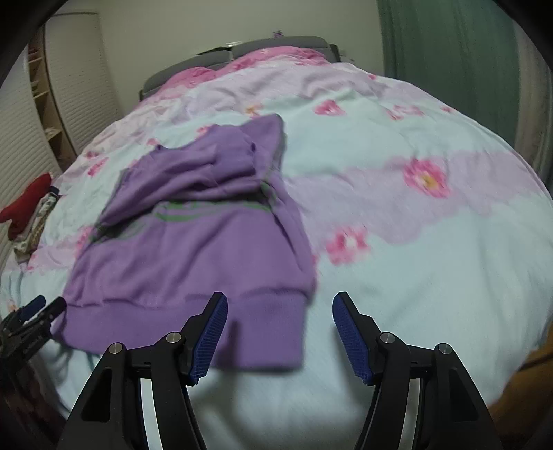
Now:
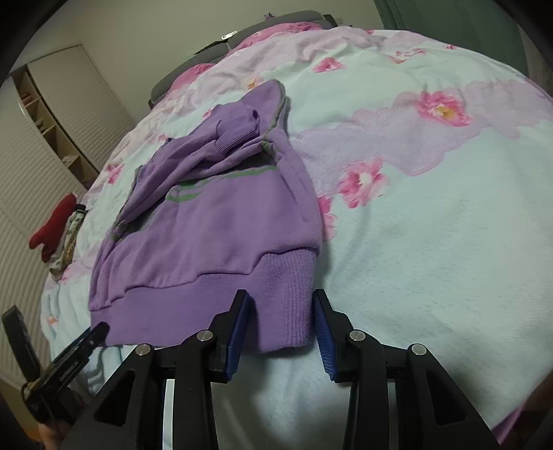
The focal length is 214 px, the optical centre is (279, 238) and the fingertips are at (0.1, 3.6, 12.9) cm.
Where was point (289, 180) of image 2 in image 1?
[289, 230]
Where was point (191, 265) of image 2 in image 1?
[179, 290]
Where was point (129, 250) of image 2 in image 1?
[109, 258]
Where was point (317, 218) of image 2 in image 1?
[310, 270]
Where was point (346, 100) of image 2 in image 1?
[340, 153]
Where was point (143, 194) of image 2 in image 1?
[130, 202]
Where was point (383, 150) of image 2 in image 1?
[368, 216]
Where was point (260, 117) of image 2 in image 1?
[257, 152]
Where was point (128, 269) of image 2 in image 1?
[108, 278]
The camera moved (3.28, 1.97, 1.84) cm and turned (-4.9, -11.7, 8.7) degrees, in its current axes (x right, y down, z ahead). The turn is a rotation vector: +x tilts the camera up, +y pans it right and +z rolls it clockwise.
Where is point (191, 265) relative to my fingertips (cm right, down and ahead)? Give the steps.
In image 1: (179, 290)
Lens distortion: significant, but it mostly cancels in the depth
Corrected for the turn = (179, 290) rotated by (4.9, 11.7, -8.7) degrees = (236, 278)
Parallax in x = 236 - 191 = 45 px
Pixels from centre = 236 - 279 = -43 px
Depth = (focal length × move right - pixels from centre × move ahead) / parallax = (214 × 3.28 - (-43) × 1.84) / 45 = (701.92 - (-79.12)) / 45 = 781.04 / 45 = 17.4 cm
Right of the camera ≈ -7.6 cm
Down from the camera ≈ 2.4 cm
From the fingertips = (right, down, depth) - fingertips = (-7.6, 2.4, 17.4) - (0.1, 3.6, 12.9) = (-7.7, -1.2, 4.5) cm
If I closed now, would that point be between the fingertips? no
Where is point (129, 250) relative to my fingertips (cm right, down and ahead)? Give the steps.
In image 1: (109, 258)
Lens distortion: too large to triangulate
Estimated depth ≈ 22.0 cm
Right of the camera ≈ -18.8 cm
Down from the camera ≈ 1.6 cm
From the fingertips = (right, down, depth) - fingertips = (-18.8, 1.6, 22.0) - (0.1, 3.6, 12.9) = (-18.9, -2.0, 9.1) cm
If I closed now, would that point be between the fingertips? no
